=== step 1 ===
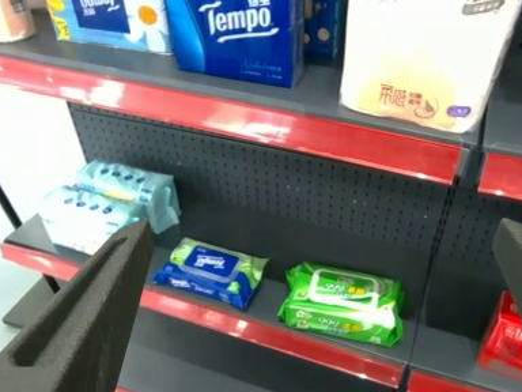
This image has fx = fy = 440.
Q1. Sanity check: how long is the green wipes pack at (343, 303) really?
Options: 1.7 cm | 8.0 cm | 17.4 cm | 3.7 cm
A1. 17.4 cm

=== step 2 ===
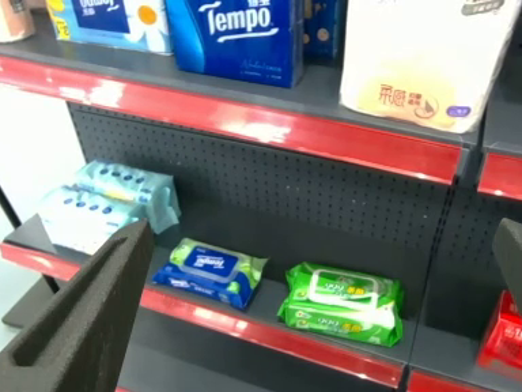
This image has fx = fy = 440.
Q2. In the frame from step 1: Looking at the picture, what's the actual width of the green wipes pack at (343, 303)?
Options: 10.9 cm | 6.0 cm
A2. 10.9 cm

